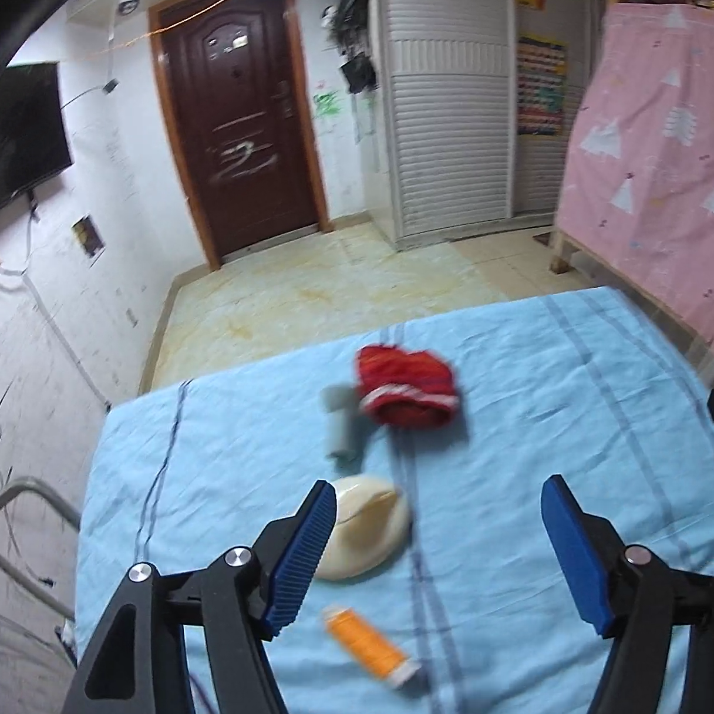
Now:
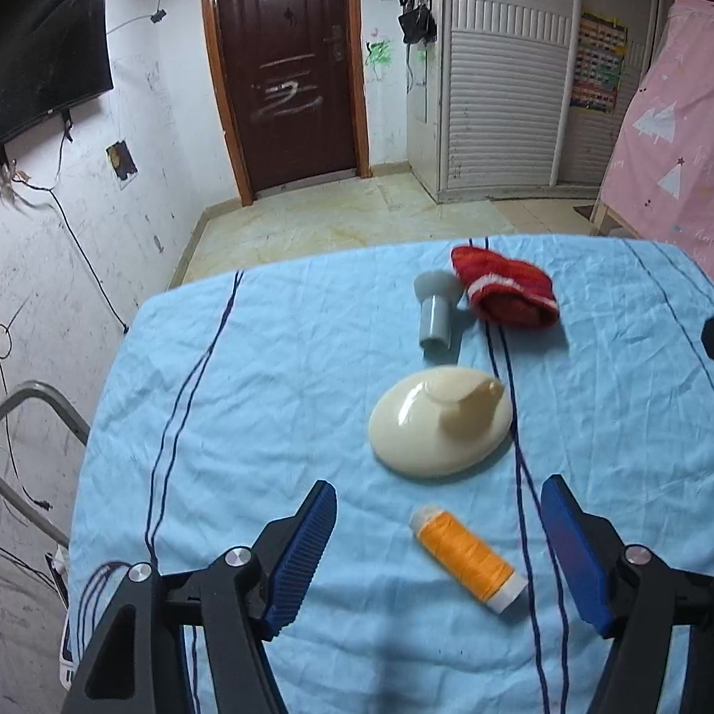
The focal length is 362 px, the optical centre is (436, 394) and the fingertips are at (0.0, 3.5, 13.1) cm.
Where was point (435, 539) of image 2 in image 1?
[340, 631]
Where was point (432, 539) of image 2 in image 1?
[338, 632]
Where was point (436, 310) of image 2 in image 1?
[337, 425]
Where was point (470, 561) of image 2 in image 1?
[368, 649]
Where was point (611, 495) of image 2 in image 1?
[507, 585]
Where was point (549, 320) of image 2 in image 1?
[447, 417]
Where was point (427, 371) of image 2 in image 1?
[334, 483]
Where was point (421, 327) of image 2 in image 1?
[327, 441]
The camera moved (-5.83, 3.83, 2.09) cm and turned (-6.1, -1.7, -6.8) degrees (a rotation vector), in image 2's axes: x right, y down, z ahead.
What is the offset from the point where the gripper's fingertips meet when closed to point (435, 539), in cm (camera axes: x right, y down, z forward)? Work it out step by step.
In image 1: (340, 631)
Lens distortion: too large to triangulate
Estimated depth ≈ 14.6 cm
Right of the camera ≈ 0.0 cm
Down from the camera ≈ 6.2 cm
From the fingertips = (right, down, depth) - fingertips = (0.0, 6.2, 14.6) - (0.0, 3.5, 13.1) = (0.0, 2.7, 1.5) cm
Between the fingers? no
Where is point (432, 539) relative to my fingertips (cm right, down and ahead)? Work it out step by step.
In image 1: (338, 632)
Lens distortion: too large to triangulate
Estimated depth ≈ 14.6 cm
Right of the camera ≈ -0.2 cm
Down from the camera ≈ 6.2 cm
From the fingertips = (right, down, depth) - fingertips = (-0.2, 6.2, 14.6) - (0.0, 3.5, 13.1) = (-0.2, 2.7, 1.5) cm
Between the fingers? no
